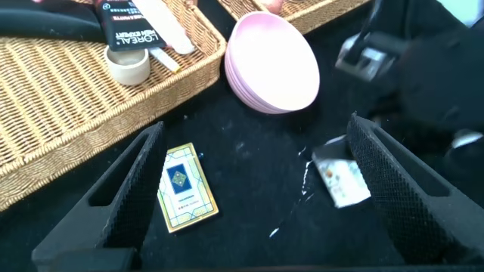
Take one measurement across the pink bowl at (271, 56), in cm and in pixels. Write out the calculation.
Real size ≈ 14.6 cm
Edges: (236, 26), (311, 101)
Size in pixels = √((311 - 236)² + (101 - 26)²) = 106 px
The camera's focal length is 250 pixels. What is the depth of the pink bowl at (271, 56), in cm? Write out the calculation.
Depth = focal length · real size / size in pixels = 250 · 14.6 / 106 = 34.4 cm
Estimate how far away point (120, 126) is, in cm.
30.3
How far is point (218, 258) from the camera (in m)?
0.289
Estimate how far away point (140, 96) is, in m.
0.283
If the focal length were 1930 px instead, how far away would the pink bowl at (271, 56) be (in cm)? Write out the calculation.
Depth = focal length · real size / size in pixels = 1930 · 14.6 / 106 = 265.8 cm
